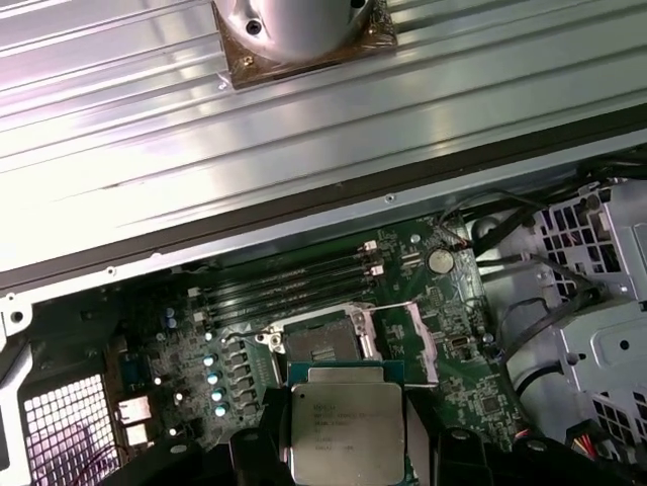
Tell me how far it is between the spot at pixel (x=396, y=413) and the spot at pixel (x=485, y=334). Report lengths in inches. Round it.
8 inches
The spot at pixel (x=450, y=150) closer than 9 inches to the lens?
Nope
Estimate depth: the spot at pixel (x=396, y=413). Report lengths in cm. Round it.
15 centimetres
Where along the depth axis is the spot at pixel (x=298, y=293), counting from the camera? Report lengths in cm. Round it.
33 centimetres
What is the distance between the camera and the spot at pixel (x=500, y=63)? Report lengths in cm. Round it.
37 centimetres
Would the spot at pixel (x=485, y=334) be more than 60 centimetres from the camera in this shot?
Nope
